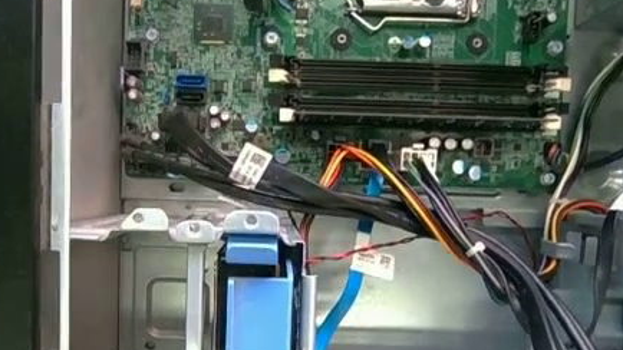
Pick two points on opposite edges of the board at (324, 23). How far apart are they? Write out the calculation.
Real size ≈ 24.4 cm
Endpoints: (127, 14), (565, 35)
Apparent size = √((565 - 127)² + (35 - 14)²) = 439 px
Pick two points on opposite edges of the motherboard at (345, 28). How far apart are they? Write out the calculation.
Real size ≈ 24.4 cm
Endpoints: (126, 22), (565, 34)
Apparent size = √((565 - 126)² + (34 - 22)²) = 439 px
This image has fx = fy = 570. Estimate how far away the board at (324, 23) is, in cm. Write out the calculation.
Depth = focal length × real size / apparent size = 570 × 24.4 / 439 = 31.7 cm
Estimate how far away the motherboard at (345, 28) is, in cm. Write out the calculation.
Depth = focal length × real size / apparent size = 570 × 24.4 / 439 = 31.7 cm
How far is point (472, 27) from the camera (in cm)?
31.2
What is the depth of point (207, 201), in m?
0.333
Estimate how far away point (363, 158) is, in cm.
28.2
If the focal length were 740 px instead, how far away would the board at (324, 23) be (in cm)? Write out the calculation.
Depth = focal length × real size / apparent size = 740 × 24.4 / 439 = 41.1 cm
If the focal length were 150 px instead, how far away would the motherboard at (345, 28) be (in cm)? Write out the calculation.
Depth = focal length × real size / apparent size = 150 × 24.4 / 439 = 8.3 cm
